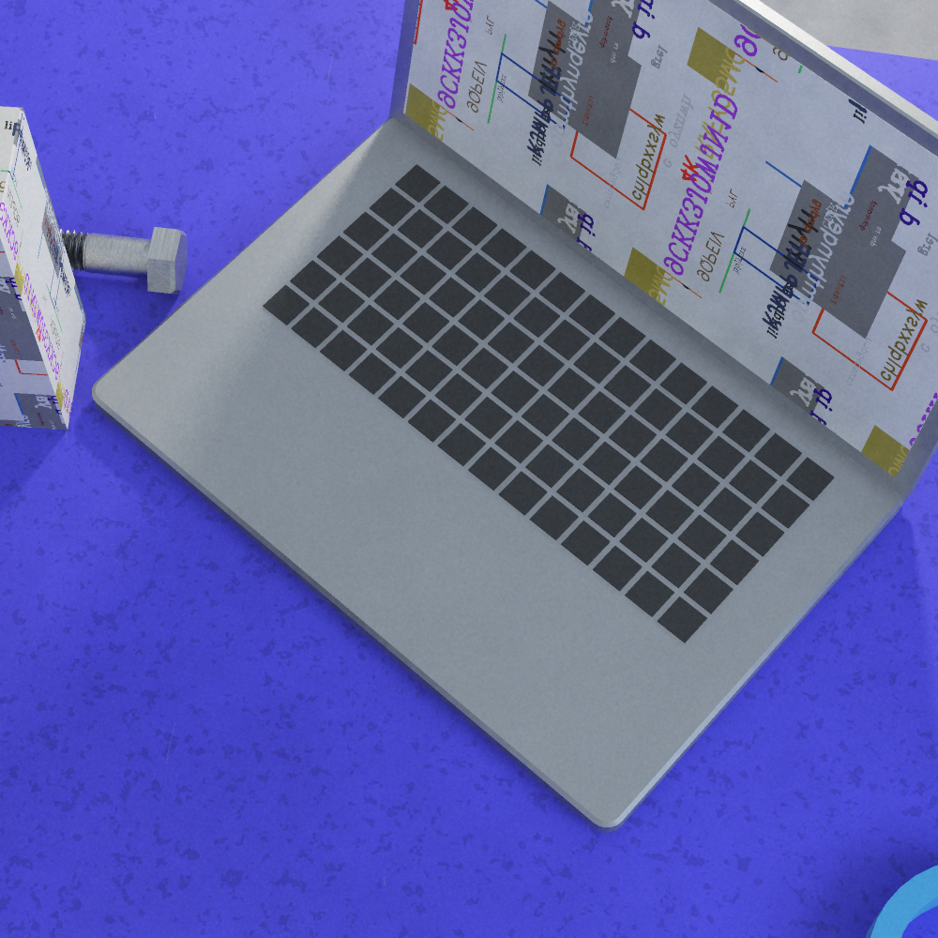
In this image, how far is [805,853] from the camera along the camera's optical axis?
91.0 centimetres

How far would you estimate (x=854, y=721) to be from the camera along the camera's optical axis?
93.7 cm

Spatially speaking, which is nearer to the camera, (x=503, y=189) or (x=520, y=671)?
(x=520, y=671)

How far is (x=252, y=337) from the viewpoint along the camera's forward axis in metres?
1.009

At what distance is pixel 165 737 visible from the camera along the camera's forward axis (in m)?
0.931

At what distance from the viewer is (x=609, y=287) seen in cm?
102.3

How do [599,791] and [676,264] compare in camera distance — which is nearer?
[599,791]

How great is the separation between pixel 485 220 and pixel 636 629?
22.8cm

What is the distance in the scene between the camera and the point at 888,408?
943 mm

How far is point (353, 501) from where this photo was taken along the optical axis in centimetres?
97.0

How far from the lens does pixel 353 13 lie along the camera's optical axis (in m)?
1.111

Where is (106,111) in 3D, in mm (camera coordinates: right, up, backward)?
(-187, 185, -1082)

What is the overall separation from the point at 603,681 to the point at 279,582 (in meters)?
0.156

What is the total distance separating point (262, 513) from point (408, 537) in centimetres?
6.9

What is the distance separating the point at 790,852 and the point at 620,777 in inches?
3.17

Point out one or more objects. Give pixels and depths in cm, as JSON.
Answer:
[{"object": "bolt", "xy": [132, 256], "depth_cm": 101.4}]

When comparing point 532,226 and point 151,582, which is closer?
point 151,582

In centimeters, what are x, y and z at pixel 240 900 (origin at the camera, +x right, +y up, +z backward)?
(-9.8, -18.5, -89.8)
